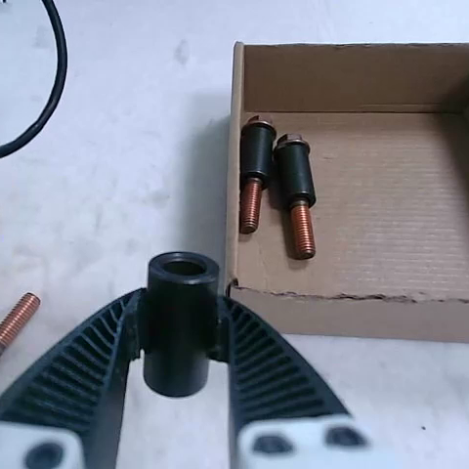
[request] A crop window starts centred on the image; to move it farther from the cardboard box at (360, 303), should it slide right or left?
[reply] left
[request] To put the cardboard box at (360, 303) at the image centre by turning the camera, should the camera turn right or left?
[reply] right
